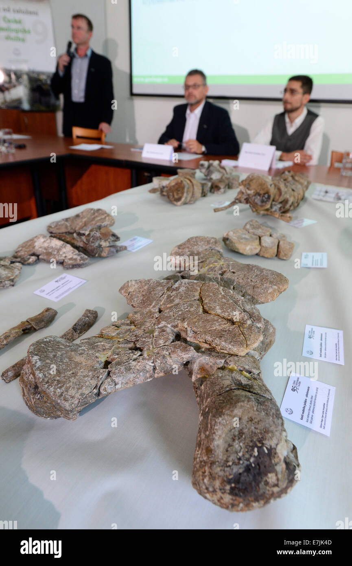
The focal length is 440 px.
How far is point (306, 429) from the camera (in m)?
0.927
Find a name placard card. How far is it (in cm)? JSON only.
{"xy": [257, 156], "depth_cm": 233.0}
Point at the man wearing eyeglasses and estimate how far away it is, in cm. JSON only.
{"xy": [295, 126], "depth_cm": 283.2}
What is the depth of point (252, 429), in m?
0.803
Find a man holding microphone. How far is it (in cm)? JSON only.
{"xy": [84, 81], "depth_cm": 340.1}
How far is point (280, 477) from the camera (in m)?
0.786
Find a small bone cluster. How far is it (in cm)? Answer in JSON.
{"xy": [272, 194], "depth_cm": 166.1}
